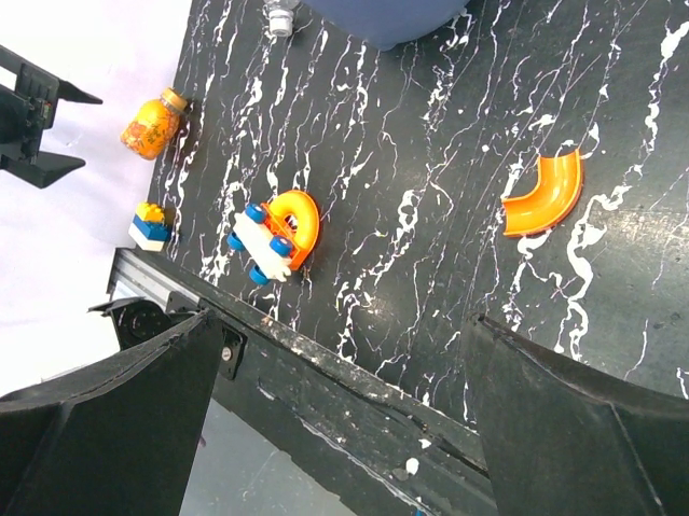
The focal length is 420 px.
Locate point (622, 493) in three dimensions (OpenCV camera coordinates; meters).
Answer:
(0.040, 0.034, 0.060)

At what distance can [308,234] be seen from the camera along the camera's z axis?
51.1 centimetres

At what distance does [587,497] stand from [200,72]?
77.7 centimetres

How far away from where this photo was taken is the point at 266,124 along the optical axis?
0.592 meters

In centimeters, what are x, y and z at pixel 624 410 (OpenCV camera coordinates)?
(3.9, 2.1, 5.8)

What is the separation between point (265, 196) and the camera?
581mm

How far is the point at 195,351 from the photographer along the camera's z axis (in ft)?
0.413

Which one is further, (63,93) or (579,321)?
(63,93)

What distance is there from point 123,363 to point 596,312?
0.349m

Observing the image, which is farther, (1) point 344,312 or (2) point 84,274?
(2) point 84,274

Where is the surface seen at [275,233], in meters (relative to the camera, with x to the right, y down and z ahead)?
(-0.087, -0.031, 0.534)

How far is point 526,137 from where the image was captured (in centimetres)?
38.0

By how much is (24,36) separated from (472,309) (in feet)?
2.376

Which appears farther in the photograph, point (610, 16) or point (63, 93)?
point (63, 93)

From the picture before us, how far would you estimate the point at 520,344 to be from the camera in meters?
0.105

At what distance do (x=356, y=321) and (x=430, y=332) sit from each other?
0.300 ft

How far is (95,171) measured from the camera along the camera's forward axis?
29.36 inches

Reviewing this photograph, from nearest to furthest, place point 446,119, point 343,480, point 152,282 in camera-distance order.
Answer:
point 446,119, point 343,480, point 152,282

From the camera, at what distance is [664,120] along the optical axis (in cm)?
31.9

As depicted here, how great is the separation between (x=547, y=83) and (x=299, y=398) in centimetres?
43.1

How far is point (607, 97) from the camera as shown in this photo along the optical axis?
34.3 centimetres

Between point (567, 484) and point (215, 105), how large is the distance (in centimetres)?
70.6

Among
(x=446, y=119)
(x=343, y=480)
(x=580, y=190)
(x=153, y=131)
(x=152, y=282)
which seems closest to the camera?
(x=580, y=190)
